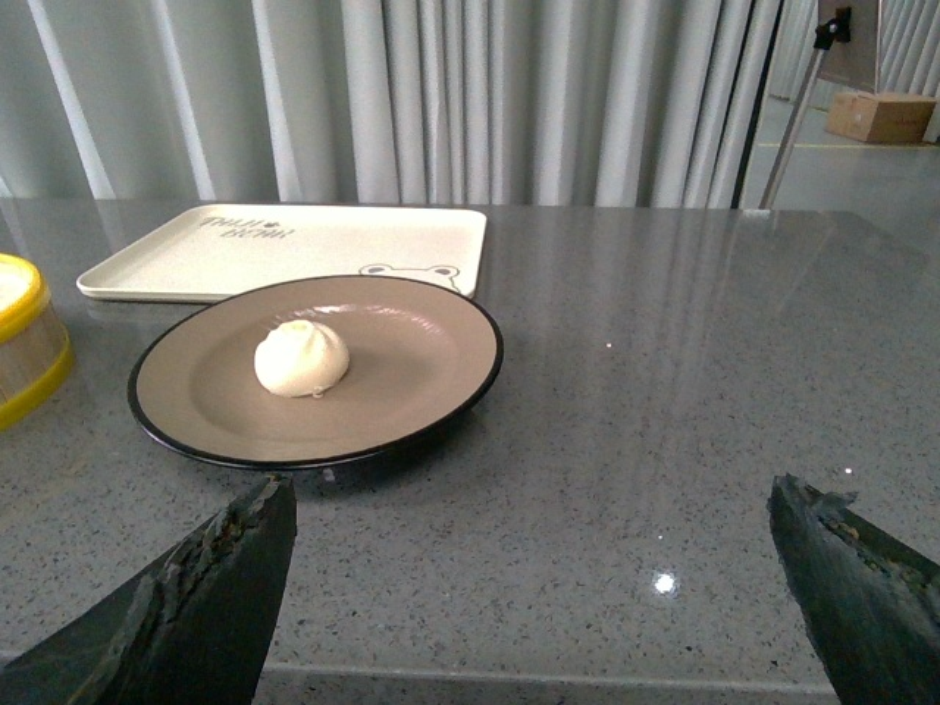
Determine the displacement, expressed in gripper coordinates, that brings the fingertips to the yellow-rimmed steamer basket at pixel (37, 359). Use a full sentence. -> The TCP reaches the yellow-rimmed steamer basket at pixel (37, 359) after a tool-frame translation of 12.0 inches left, 5.0 inches down and 10.4 inches forward.
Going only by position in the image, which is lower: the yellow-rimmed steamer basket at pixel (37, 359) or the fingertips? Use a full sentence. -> In the image, the fingertips appear lower than the yellow-rimmed steamer basket at pixel (37, 359).
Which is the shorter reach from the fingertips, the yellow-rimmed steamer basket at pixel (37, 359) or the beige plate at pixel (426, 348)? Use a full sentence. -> The fingertips lie closer to one of the yellow-rimmed steamer basket at pixel (37, 359) and the beige plate at pixel (426, 348): the beige plate.
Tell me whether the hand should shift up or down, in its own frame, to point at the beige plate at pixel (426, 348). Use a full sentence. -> To aim directly at the beige plate at pixel (426, 348), the end effector must shift, in its own frame, down.
